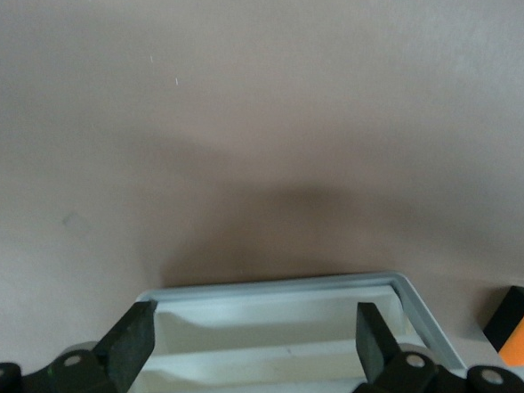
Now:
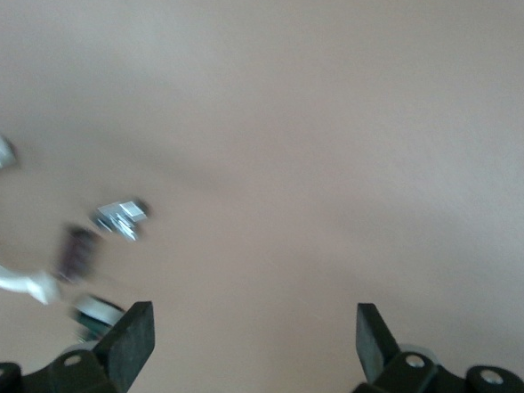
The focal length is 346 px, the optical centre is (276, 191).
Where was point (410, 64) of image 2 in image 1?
out of view
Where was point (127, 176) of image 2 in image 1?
out of view
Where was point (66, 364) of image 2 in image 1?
on the gripper
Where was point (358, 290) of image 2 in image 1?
[230, 31]
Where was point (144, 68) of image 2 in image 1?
out of view
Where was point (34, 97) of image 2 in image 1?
out of view
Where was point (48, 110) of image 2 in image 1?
out of view
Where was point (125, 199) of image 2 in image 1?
out of view
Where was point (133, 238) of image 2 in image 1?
out of view
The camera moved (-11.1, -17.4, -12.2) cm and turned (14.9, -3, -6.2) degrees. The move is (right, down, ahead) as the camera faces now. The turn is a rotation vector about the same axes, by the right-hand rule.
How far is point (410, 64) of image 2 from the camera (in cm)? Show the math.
Match in image 1: out of view, so can't triangulate
Estimated depth ~ 37.0 cm
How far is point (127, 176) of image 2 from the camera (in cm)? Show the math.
Match in image 1: out of view, so can't triangulate
Estimated depth ~ 40.6 cm
